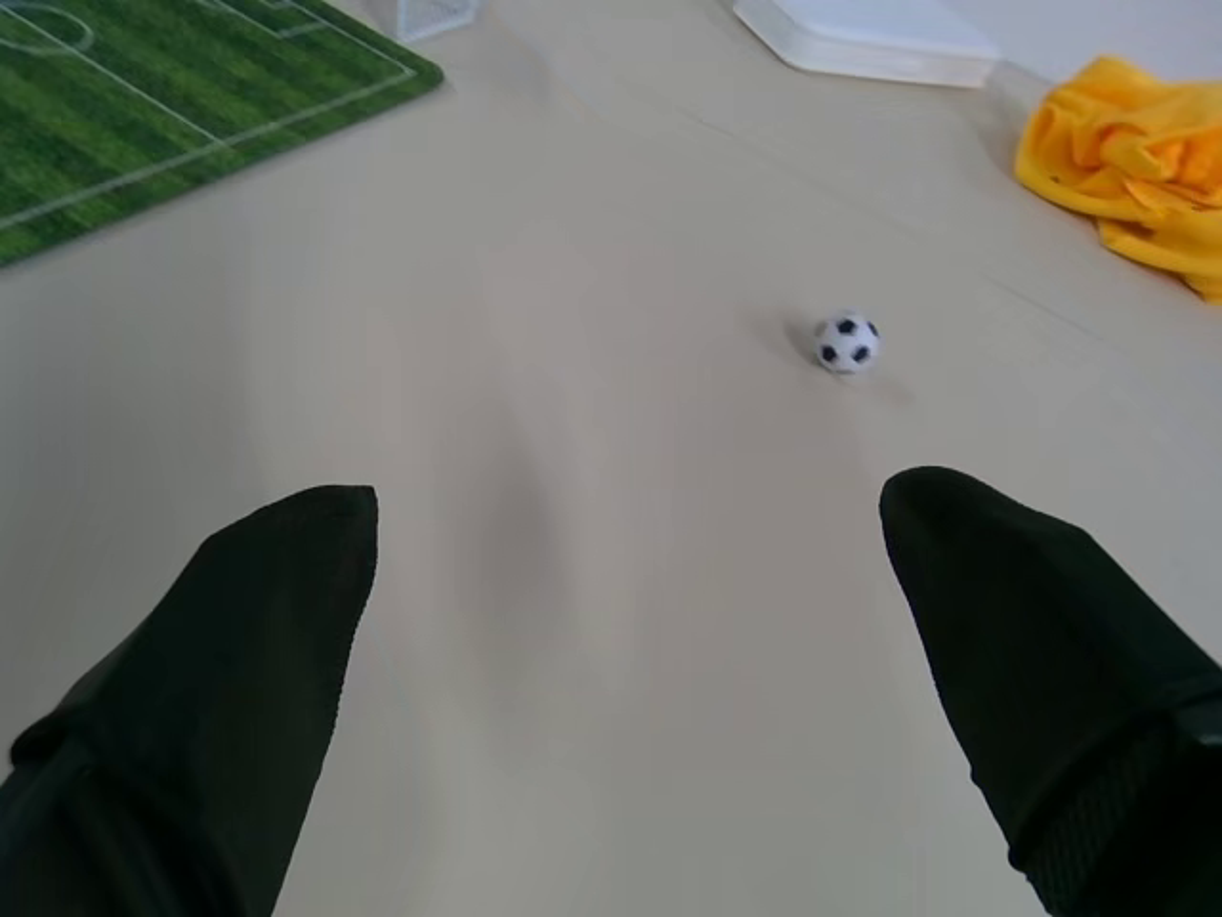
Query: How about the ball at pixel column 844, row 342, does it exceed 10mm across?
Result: yes
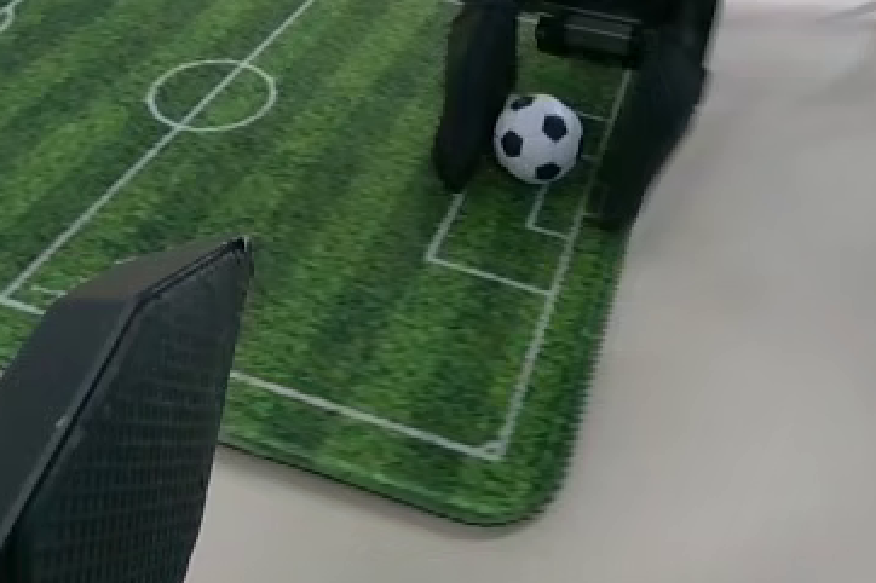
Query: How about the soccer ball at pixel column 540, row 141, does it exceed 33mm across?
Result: no
